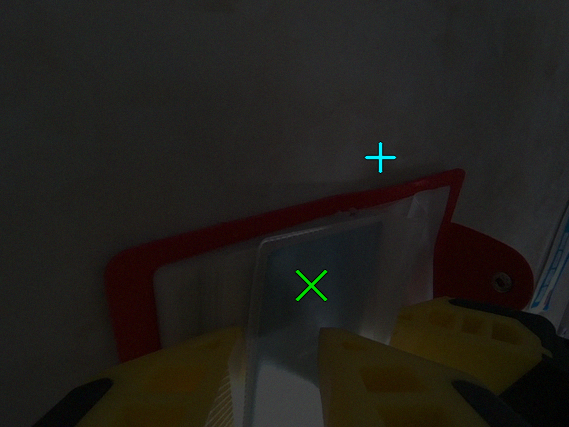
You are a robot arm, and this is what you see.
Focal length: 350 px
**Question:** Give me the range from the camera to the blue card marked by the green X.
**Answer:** Approximately 10.7 cm.

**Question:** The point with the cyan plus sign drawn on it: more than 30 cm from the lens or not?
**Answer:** No.

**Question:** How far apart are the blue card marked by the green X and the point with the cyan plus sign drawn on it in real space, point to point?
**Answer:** Approximately 5.6 cm.

